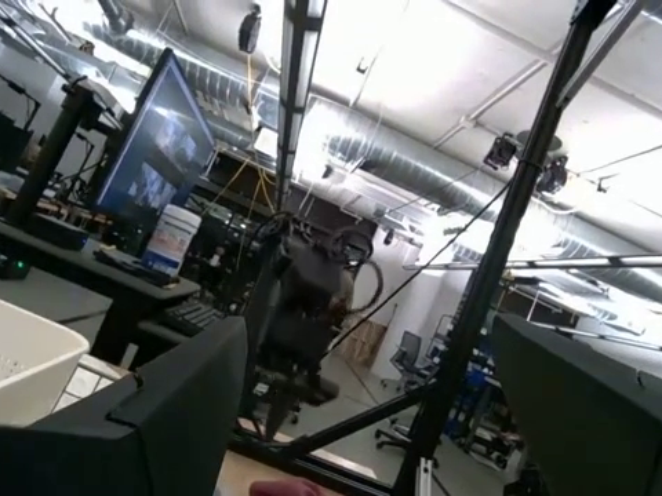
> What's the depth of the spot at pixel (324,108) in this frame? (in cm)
That's 403.2 cm.
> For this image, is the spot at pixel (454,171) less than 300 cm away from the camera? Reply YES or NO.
NO
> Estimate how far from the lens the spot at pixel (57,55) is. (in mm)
It's 4551 mm away.
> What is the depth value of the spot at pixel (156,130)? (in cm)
Somewhere near 115.6 cm.
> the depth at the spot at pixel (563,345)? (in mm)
Its depth is about 86 mm.
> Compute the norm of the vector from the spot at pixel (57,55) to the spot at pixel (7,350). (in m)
5.459 m
